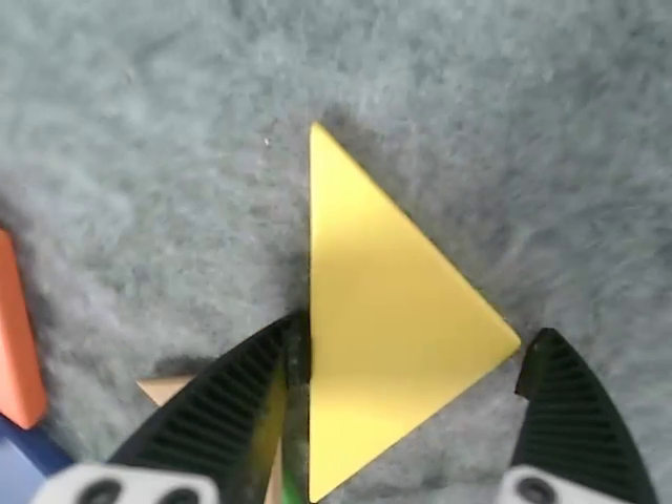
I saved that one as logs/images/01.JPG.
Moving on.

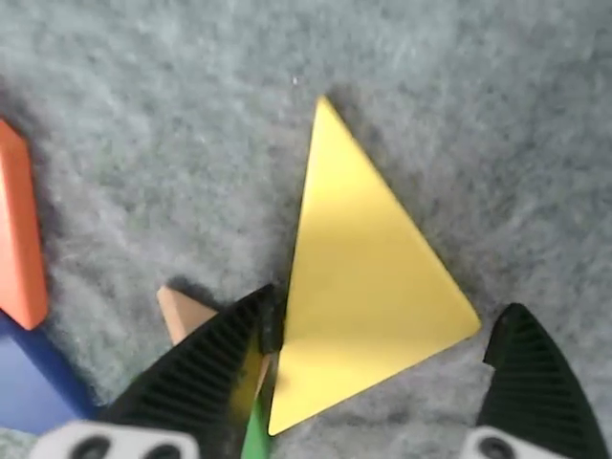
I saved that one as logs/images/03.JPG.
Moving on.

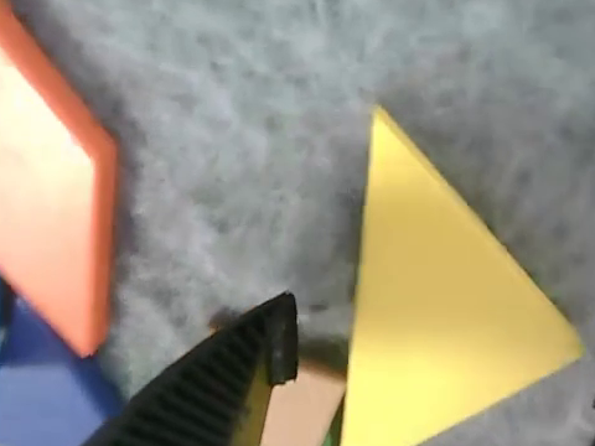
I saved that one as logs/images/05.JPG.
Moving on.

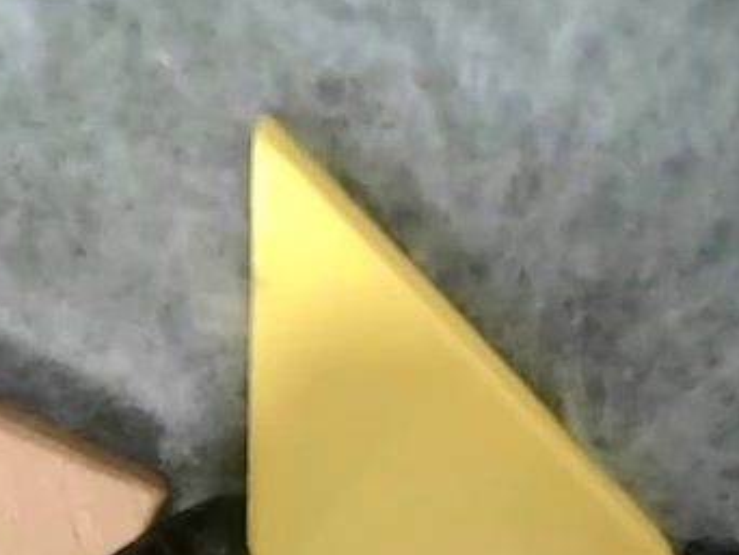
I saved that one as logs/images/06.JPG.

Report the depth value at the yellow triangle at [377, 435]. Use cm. approximately 10.2 cm
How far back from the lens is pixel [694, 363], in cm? approximately 10.1 cm
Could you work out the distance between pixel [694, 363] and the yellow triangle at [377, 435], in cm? approximately 3.3 cm
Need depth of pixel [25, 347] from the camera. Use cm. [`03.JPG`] approximately 11.5 cm
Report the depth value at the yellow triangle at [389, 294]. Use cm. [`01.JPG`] approximately 10.7 cm
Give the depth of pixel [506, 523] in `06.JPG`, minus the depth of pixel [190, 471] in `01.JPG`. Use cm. 2.8 cm
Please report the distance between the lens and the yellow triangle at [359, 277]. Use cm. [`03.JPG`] approximately 10.5 cm
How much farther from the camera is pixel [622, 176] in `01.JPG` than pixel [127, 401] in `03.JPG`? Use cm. 2.7 cm
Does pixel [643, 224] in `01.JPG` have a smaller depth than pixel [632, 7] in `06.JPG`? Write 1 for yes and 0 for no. 0
